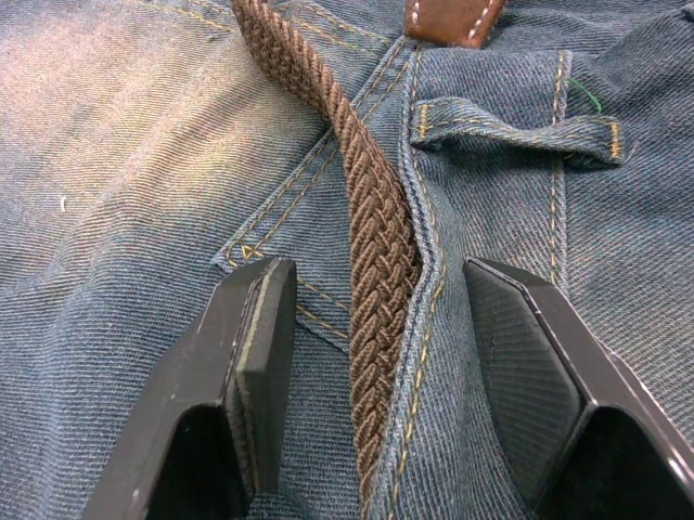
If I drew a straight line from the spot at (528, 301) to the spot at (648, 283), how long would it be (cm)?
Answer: 4.2 cm
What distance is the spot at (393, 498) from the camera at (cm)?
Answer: 7.3 cm
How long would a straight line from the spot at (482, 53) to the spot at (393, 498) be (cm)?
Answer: 11.5 cm
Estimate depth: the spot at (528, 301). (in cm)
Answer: 7.2 cm
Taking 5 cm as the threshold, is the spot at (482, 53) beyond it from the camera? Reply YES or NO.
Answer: YES
